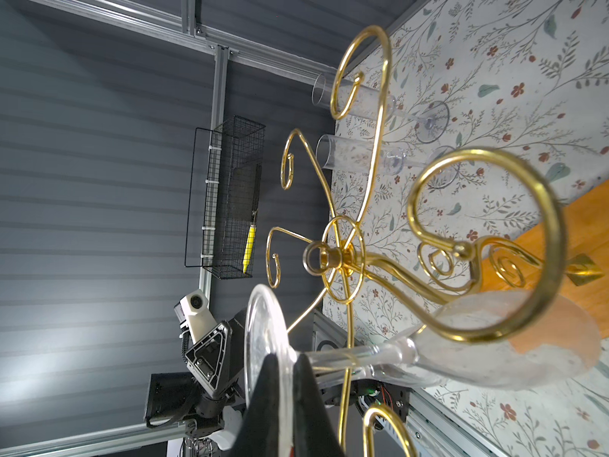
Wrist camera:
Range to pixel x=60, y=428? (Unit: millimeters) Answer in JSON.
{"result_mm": 612}

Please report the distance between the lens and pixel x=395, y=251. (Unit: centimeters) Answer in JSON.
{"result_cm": 57.1}

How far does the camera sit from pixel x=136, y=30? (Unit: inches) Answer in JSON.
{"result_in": 24.8}

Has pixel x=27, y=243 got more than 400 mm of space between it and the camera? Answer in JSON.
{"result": true}

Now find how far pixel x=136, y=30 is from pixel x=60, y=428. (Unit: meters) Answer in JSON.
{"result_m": 0.974}

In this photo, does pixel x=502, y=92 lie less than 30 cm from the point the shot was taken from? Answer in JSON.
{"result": false}

